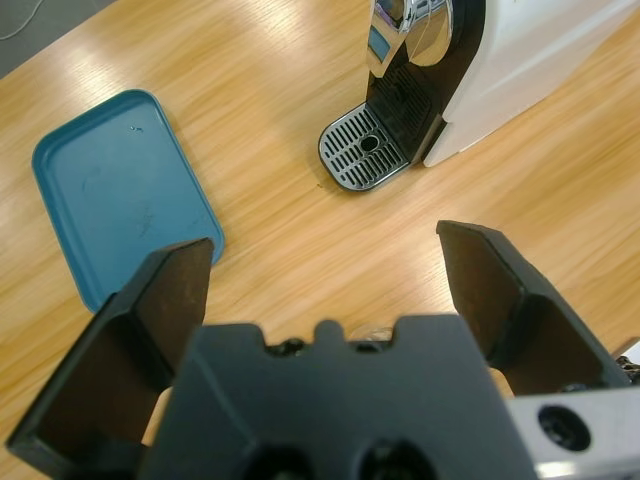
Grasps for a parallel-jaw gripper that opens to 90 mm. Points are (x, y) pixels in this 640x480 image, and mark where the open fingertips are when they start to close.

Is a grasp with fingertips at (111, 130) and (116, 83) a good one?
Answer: Yes

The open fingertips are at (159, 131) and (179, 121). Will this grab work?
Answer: Yes

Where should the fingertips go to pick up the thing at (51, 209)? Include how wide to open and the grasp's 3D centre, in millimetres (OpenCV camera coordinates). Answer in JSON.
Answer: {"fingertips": [[51, 232], [71, 221]], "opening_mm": 28, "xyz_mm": [-309, -38, 342]}

